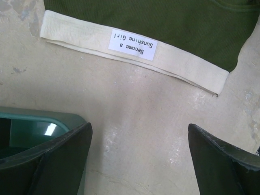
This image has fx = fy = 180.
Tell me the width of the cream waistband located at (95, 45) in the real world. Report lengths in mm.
41 millimeters
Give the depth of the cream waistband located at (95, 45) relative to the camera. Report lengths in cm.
24.5 centimeters
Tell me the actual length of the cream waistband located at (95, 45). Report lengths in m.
0.264 meters
